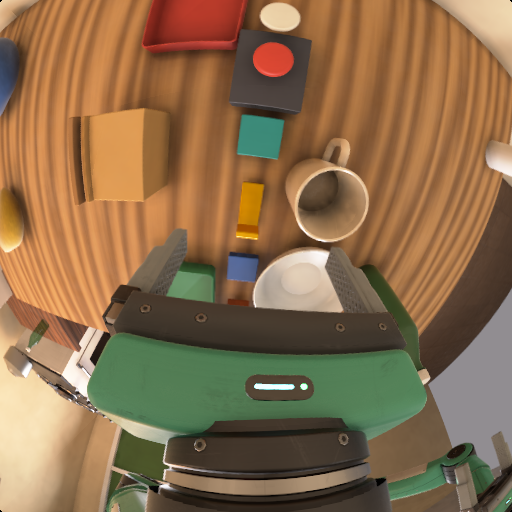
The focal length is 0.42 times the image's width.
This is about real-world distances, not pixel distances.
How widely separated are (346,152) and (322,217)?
120 millimetres

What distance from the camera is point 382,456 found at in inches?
79.21

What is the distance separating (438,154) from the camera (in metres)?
0.281

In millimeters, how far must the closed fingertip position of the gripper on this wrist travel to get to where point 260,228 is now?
209

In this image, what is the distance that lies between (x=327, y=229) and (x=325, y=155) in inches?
4.25

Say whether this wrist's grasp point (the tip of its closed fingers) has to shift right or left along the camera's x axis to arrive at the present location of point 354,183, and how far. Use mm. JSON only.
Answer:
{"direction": "right", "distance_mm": 125}

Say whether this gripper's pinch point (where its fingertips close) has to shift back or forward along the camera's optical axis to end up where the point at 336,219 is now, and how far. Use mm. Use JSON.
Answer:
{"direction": "forward", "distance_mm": 135}

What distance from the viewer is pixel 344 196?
0.994ft

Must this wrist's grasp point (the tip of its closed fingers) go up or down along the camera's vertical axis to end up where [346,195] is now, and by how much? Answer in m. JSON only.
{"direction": "up", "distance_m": 0.085}

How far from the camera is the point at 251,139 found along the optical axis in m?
0.266

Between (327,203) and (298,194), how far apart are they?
0.127 metres

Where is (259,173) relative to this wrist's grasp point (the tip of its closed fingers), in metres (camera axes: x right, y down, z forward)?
(0.003, -0.122, 0.155)

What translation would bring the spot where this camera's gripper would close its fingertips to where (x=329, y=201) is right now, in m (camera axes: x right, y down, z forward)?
(0.119, -0.084, 0.172)

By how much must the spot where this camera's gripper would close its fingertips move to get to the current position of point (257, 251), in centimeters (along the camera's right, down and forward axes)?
(0.0, -0.3, 22.9)

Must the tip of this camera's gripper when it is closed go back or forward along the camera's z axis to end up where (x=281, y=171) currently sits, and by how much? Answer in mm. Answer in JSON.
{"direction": "forward", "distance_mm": 153}

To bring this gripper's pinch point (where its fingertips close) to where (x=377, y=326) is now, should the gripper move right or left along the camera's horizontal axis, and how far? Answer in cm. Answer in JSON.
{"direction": "right", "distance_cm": 4.7}

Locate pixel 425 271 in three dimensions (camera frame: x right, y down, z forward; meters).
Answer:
(0.422, 0.039, 0.426)

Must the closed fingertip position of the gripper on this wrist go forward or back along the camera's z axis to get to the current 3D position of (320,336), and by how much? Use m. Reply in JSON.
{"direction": "back", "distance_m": 0.095}

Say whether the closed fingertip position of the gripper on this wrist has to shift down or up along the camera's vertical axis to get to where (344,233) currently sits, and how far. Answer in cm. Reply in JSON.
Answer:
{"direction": "up", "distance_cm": 2.4}

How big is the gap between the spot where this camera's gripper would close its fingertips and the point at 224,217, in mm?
210
